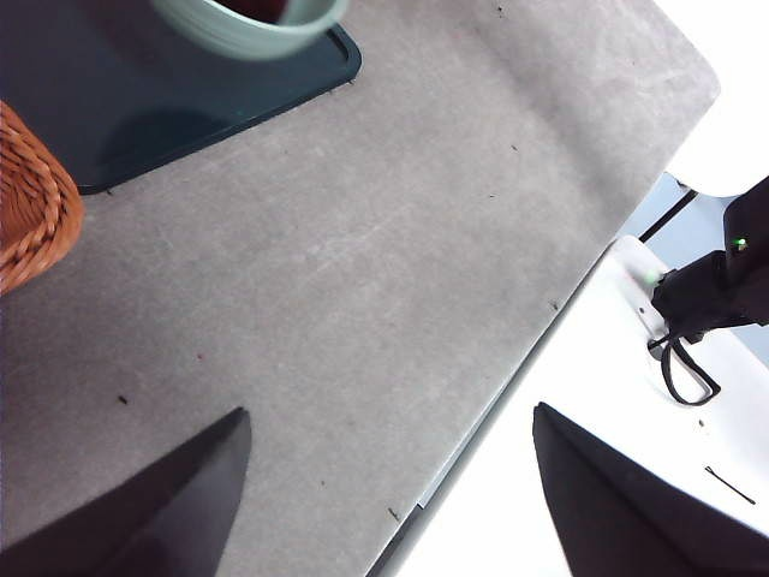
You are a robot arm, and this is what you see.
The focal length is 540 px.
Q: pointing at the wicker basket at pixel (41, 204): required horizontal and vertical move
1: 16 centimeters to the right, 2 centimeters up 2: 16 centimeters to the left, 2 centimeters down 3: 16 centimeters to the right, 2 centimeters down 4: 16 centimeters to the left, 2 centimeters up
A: 4
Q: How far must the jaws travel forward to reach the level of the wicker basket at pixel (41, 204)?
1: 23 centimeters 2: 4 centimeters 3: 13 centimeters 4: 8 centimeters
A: 3
